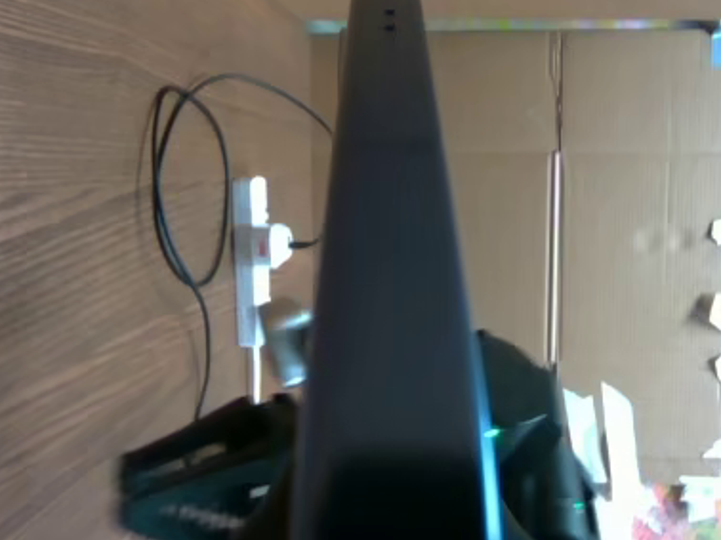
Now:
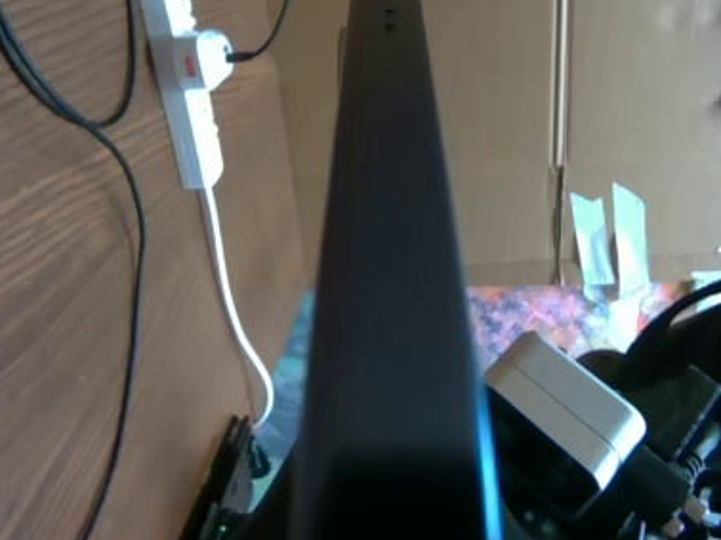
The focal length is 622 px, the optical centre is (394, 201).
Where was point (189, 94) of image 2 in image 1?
[256, 269]
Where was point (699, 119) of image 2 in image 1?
[674, 329]
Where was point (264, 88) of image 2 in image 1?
[302, 276]
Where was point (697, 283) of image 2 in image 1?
[686, 488]
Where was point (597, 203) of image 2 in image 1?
[588, 400]
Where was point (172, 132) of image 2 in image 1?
[238, 299]
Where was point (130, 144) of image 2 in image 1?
[212, 302]
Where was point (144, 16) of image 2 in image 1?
[233, 209]
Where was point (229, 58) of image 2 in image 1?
[291, 245]
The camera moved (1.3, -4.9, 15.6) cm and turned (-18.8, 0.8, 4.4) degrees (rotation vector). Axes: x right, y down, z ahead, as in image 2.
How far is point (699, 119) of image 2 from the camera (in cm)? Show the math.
Same point in image 1: (674, 329)
Lens distortion: small
Corrected for the turn = (674, 329) rotated by (18.8, -0.8, -4.4) degrees = (663, 101)
Disparity in x = 663 - 699 = -36 px
Pixels from centre = 663 - 394 = 269 px
Depth = (focal length × move right - pixels from centre × move ahead) / disparity = (622 × 1.3 - 269 × 15.6) / (-36) = (808.6 - 4196.4) / (-36) = -3387.8 / (-36) = 94.1 cm
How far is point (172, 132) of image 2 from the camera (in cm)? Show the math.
Same point in image 1: (238, 299)
Lens distortion: small
Corrected for the turn = (238, 299) rotated by (18.8, -0.8, -4.4) degrees = (229, 105)
Disparity in x = 229 - 172 = 57 px
Pixels from centre = 229 - 394 = -165 px
Depth = (focal length × move right - pixels from centre × move ahead) / disparity = (622 × 1.3 - (-165) × 15.6) / 57 = (808.6 - (-2574)) / 57 = 3382.6 / 57 = 59.3 cm
